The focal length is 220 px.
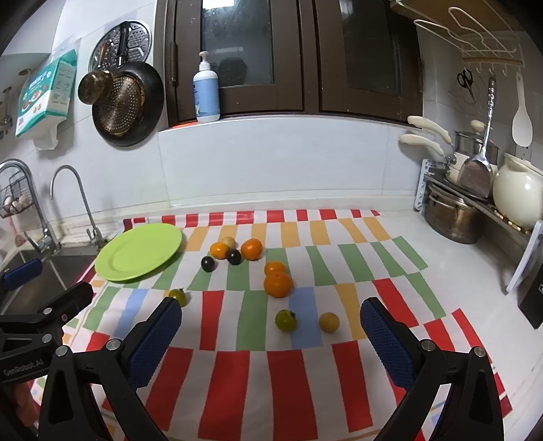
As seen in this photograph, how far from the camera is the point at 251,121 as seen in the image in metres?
0.461

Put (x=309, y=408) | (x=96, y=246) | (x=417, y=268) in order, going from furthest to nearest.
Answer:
(x=96, y=246) → (x=417, y=268) → (x=309, y=408)

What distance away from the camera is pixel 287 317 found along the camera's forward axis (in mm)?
247

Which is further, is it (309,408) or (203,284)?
(203,284)

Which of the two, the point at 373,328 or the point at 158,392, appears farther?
the point at 158,392

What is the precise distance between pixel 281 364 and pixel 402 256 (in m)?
0.310

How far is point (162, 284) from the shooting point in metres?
0.332

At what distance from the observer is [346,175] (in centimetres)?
53.2

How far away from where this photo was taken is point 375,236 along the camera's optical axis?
0.443 m

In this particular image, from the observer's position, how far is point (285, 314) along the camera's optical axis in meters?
0.250

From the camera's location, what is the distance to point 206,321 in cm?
26.4

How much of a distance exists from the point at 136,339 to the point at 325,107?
0.597m

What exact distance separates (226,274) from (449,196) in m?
0.534

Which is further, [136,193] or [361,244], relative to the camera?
[136,193]

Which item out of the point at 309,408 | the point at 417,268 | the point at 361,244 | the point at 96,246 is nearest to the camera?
the point at 309,408

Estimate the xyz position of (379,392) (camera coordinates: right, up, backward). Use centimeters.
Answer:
(11.8, -18.4, -15.6)

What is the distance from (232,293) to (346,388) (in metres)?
0.214

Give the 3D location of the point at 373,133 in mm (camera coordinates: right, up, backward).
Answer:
(260, 226, -483)

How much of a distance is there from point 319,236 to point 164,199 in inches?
15.86

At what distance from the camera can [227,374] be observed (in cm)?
19.6

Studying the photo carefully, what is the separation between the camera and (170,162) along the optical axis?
1.596ft

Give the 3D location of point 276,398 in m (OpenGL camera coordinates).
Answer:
(0.005, -0.183, -0.168)

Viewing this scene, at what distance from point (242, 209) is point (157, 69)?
43.5 cm
